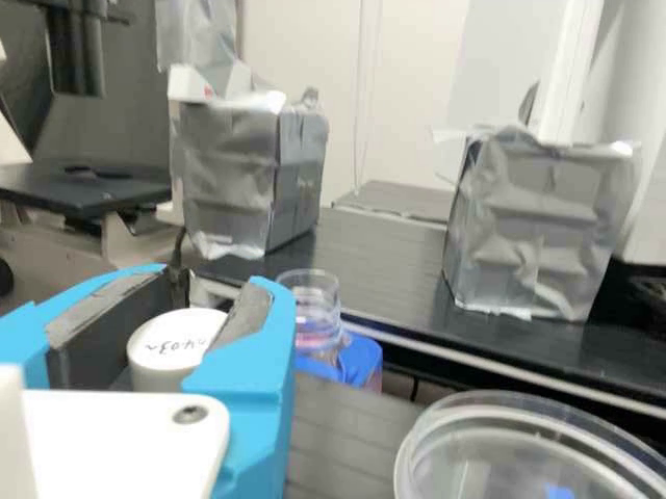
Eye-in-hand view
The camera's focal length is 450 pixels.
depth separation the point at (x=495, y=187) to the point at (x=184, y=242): 16 cm
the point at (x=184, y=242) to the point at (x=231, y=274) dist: 15 cm
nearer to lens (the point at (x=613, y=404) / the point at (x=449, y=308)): the point at (x=613, y=404)
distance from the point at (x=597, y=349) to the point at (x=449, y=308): 9 cm
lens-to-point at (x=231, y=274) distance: 32 cm
